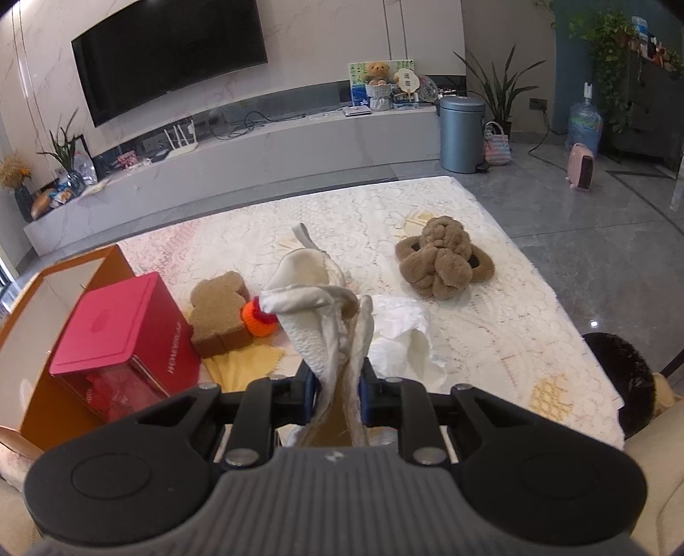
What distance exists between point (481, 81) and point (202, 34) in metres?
1.674

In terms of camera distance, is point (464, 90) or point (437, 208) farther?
point (464, 90)

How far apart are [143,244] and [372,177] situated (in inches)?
51.17

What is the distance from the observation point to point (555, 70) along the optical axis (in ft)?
4.892

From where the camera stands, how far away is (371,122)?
1.575 m

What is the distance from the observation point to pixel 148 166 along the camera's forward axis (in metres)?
1.603

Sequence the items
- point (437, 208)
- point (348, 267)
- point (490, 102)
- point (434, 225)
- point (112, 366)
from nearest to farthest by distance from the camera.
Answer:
point (112, 366) → point (434, 225) → point (348, 267) → point (437, 208) → point (490, 102)

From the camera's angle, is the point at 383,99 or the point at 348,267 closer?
the point at 348,267

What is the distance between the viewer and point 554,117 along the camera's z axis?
1.745 meters

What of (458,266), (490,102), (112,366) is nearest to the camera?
(112,366)

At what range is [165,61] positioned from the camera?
1280 millimetres

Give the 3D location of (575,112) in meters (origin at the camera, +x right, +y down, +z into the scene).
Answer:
(1.729, -1.286, 1.594)

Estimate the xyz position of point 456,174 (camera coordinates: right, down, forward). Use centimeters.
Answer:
(63.9, -61.9, 157.9)

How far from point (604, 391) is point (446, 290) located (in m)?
0.224

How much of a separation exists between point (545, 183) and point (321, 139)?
1263 mm

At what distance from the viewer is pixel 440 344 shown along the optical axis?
328 mm

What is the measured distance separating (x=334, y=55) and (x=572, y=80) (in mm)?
1779

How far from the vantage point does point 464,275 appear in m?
0.342

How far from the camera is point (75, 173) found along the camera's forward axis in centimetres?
157.7

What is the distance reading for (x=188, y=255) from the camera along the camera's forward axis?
21.06 inches

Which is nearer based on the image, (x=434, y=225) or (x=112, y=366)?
(x=112, y=366)

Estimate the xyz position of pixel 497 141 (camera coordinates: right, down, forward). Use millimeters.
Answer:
(906, -839, 1533)

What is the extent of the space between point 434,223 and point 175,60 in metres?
1.827
